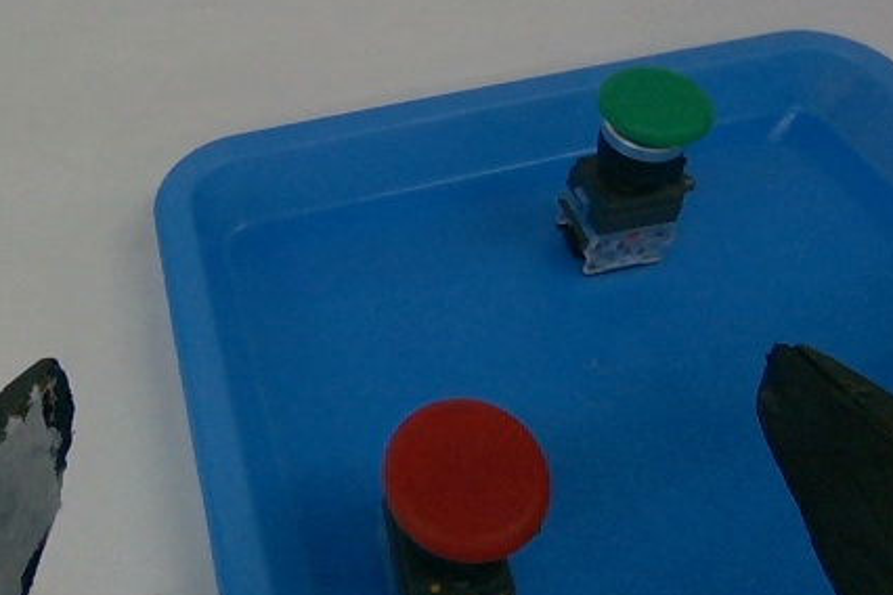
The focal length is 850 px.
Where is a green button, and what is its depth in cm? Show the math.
Location: (659, 109)
Endpoints: (600, 107), (711, 107)
Apparent size = 711 - 600 = 111 px
True size ≈ 3.7 cm
Depth = focal length · true size / apparent size = 850 · 3.7 / 111 = 28.3 cm
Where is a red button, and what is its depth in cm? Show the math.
Location: (464, 466)
Endpoints: (405, 420), (527, 541)
Apparent size = √((527 - 405)² + (541 - 420)²) = 172 px
True size ≈ 3.7 cm
Depth = focal length · true size / apparent size = 850 · 3.7 / 172 = 18.3 cm
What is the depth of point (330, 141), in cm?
33.9
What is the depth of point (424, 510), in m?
0.185
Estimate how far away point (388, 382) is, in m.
0.294
